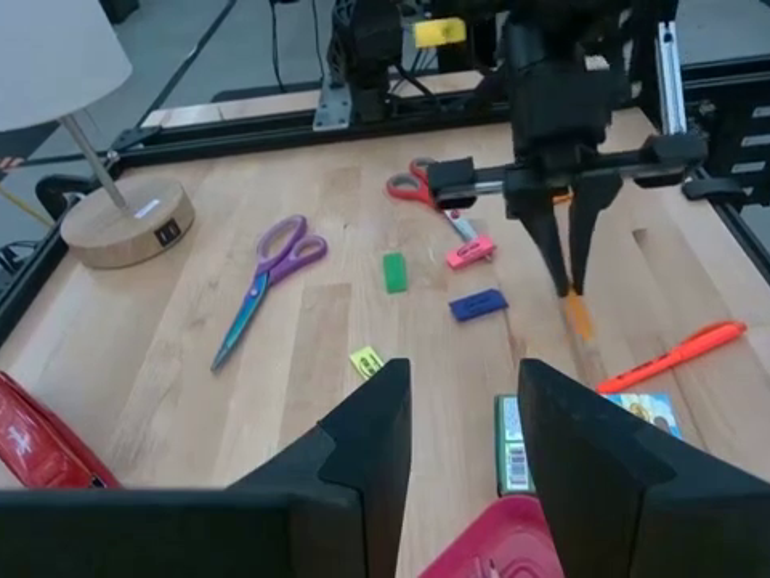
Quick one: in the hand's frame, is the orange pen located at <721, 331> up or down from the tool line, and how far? 11.1 centimetres down
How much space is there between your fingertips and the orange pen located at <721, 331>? 37.4 centimetres
